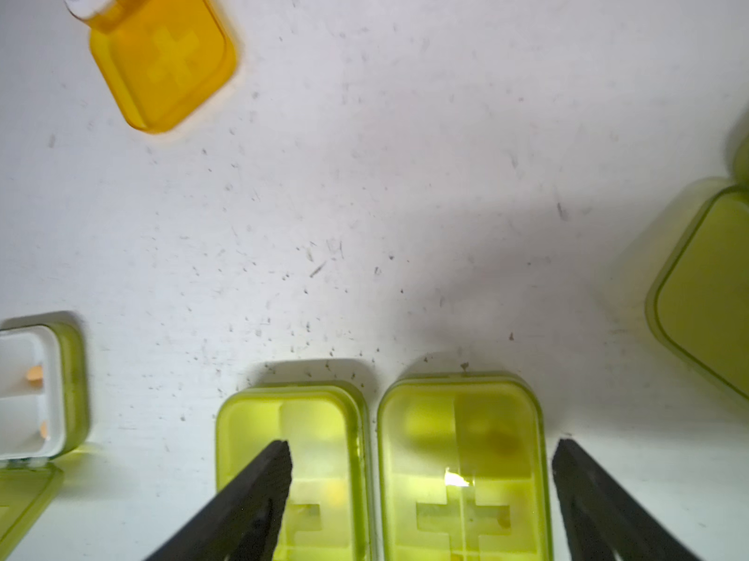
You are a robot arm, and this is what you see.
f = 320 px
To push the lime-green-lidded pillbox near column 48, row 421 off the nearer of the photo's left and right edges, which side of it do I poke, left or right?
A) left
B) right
B
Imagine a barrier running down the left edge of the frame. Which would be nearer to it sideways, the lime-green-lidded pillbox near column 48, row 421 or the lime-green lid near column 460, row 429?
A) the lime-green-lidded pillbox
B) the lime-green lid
A
